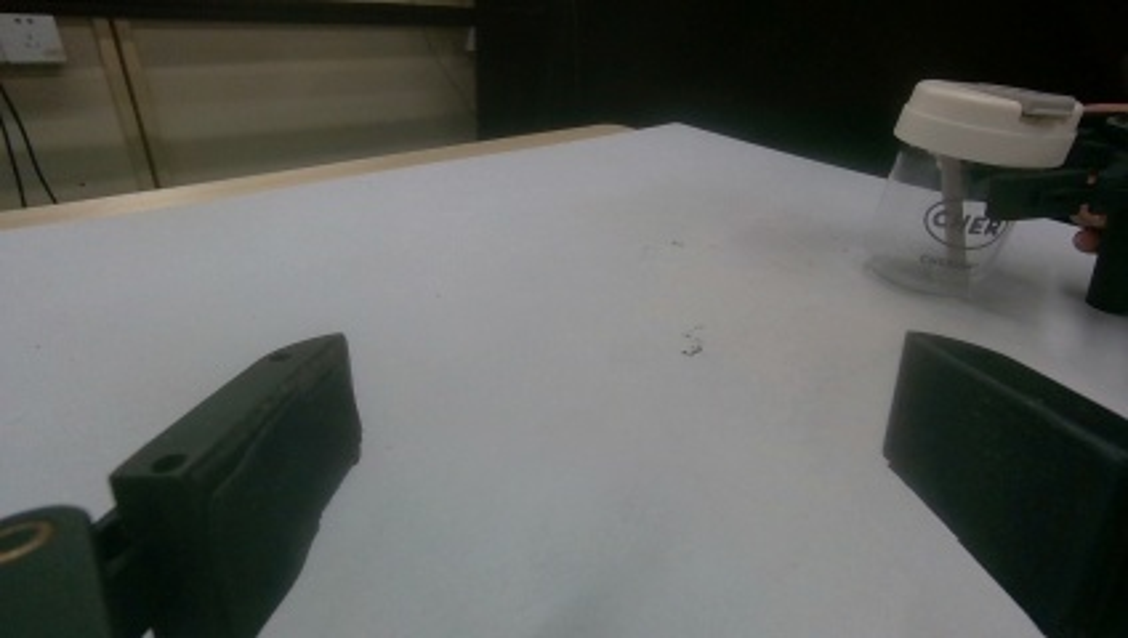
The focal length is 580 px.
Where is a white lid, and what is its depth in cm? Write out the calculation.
Location: (980, 123)
Edge pixels: (982, 160), (993, 86)
Size in the image = √((993 − 982)² + (160 − 86)²) = 75 px
Physical size ≈ 4.0 cm
Depth = focal length × physical size ÷ size in the image = 580 × 4.0 ÷ 75 = 30.9 cm
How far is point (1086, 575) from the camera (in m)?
0.060
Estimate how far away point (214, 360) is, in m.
0.238
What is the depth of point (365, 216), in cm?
38.1
